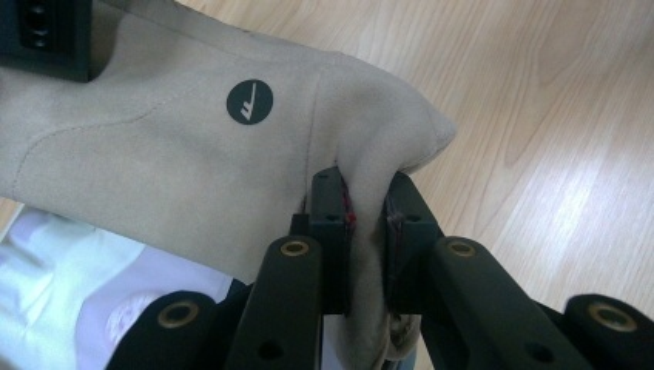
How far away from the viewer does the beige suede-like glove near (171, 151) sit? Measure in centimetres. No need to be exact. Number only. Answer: 12
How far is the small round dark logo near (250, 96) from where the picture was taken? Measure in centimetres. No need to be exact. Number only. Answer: 12
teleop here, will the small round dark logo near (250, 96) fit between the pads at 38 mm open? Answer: yes
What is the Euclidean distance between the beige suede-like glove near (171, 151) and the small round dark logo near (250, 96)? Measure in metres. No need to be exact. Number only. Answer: 0.03
